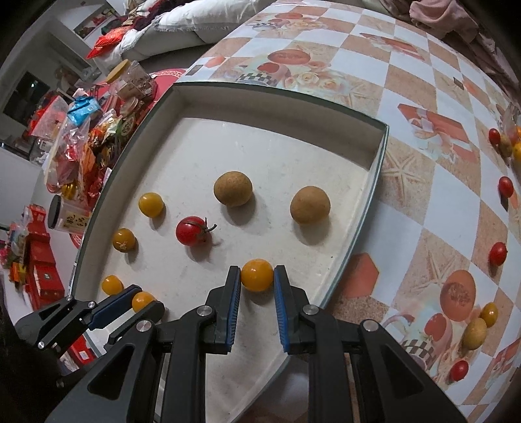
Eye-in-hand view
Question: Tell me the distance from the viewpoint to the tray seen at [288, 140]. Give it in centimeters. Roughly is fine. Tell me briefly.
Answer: The tray seen at [288, 140] sits 15 cm from the camera.

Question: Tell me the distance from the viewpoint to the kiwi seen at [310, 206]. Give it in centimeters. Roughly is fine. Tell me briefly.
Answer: The kiwi seen at [310, 206] sits 11 cm from the camera.

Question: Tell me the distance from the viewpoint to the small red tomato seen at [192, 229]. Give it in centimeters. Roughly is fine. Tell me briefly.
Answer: The small red tomato seen at [192, 229] sits 13 cm from the camera.

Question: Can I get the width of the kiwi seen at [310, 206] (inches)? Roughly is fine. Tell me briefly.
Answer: The width across the kiwi seen at [310, 206] works out to 1 in.

